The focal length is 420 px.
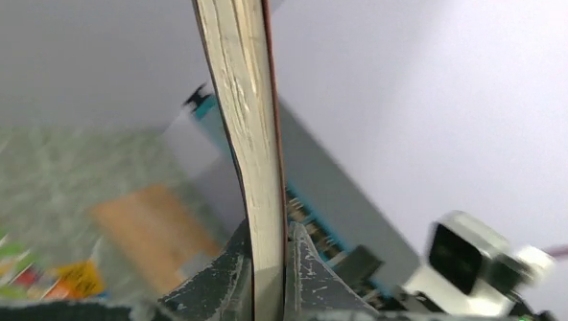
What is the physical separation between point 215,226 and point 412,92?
1.720 feet

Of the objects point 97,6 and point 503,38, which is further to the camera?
point 503,38

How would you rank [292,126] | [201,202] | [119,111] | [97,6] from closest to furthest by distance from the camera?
[97,6]
[292,126]
[119,111]
[201,202]

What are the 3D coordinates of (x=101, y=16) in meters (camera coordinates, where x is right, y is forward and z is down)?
(-0.278, 0.646, -0.219)

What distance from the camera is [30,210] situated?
616 mm

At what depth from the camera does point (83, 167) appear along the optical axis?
2.523 ft

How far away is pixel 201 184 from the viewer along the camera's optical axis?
40.27 inches

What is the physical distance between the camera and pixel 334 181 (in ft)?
2.417

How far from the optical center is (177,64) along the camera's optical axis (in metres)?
0.873

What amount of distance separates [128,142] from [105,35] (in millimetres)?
301

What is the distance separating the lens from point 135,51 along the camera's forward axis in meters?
0.757

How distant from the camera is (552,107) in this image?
774 millimetres

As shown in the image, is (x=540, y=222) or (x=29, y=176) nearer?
(x=29, y=176)

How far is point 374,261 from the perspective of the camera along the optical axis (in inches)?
11.30

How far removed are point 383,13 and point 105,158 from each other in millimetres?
637

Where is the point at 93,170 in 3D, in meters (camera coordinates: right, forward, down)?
(-0.357, 0.784, 0.019)

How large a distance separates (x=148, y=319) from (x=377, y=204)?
872 mm
